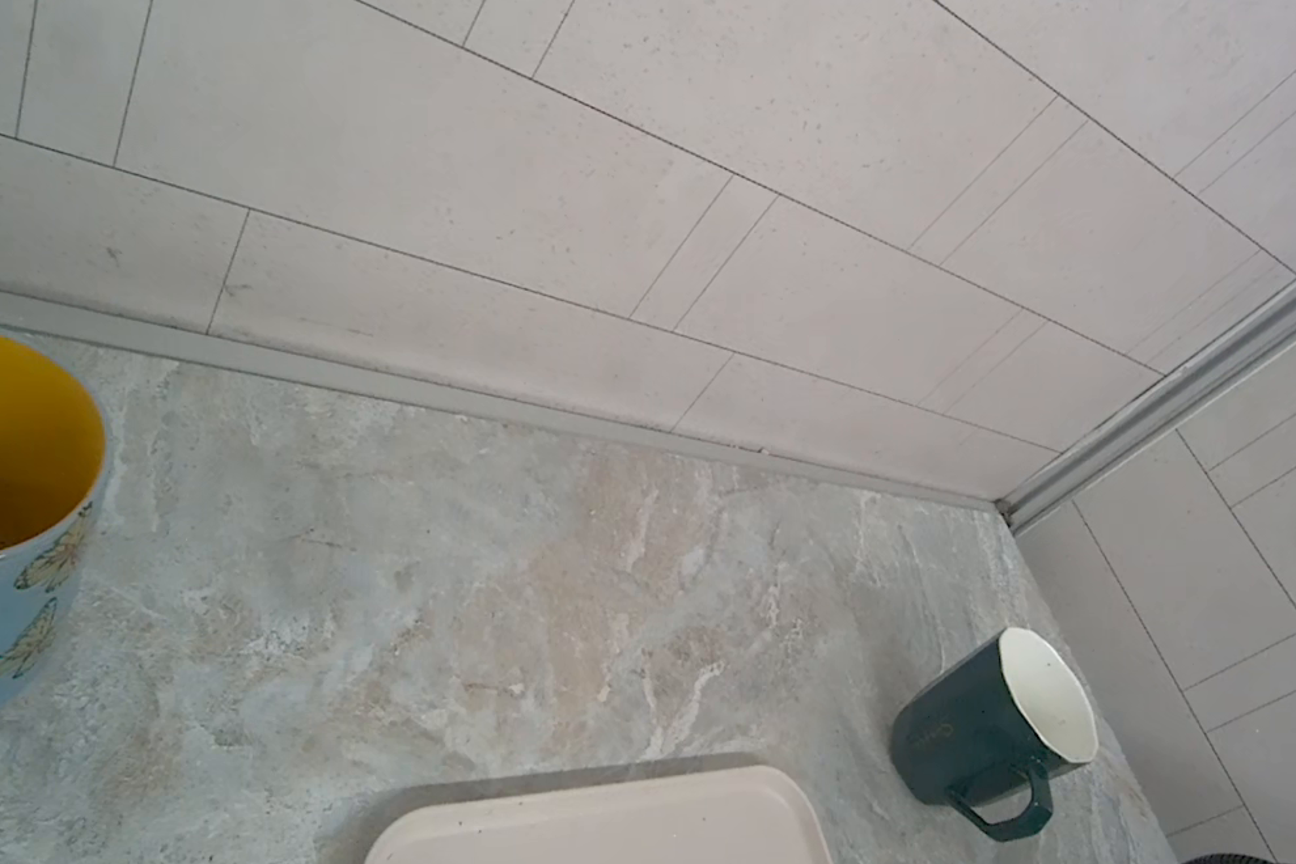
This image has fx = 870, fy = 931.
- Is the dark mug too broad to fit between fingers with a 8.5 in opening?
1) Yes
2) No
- 2) No
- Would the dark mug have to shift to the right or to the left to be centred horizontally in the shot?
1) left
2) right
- 1) left
